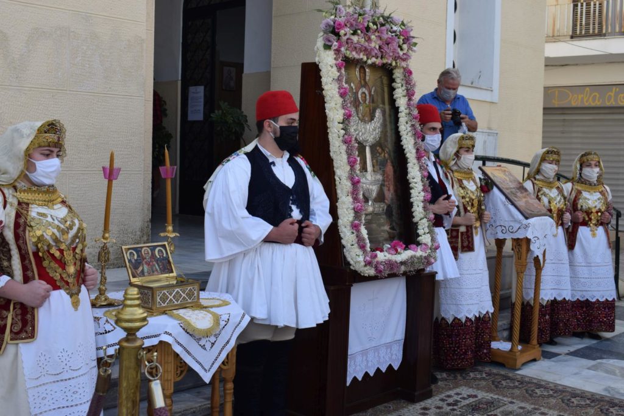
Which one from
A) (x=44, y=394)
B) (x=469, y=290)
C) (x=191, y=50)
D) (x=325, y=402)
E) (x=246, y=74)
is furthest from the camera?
(x=191, y=50)

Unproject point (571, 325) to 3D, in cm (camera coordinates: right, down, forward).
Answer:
(263, 119, 737)

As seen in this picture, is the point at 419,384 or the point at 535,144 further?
the point at 535,144

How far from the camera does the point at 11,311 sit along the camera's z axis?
305cm

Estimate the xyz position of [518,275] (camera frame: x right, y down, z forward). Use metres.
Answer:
(1.82, 0.59, 6.41)

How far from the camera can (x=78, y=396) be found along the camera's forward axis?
10.3 feet

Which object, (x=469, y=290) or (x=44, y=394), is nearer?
(x=44, y=394)

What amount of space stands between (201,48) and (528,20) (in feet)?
16.3

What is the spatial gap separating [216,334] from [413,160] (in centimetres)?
213

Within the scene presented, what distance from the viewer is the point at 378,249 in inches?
186

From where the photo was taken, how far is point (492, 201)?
6312 mm

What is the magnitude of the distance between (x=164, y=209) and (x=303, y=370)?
23.0 ft

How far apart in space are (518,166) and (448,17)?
2668mm

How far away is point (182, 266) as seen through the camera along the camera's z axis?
6.48 meters

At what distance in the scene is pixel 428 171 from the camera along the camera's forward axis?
5402mm

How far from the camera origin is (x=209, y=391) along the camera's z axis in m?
4.67

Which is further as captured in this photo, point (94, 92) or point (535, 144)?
point (535, 144)

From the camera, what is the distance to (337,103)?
14.6 feet

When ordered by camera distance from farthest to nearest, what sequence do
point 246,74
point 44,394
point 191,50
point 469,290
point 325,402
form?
point 191,50 → point 246,74 → point 469,290 → point 325,402 → point 44,394

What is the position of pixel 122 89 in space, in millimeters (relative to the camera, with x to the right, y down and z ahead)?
(-1610, -1005, 6176)

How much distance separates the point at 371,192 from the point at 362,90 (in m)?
0.67

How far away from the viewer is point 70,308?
3.15 meters

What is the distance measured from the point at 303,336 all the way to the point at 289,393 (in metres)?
0.39
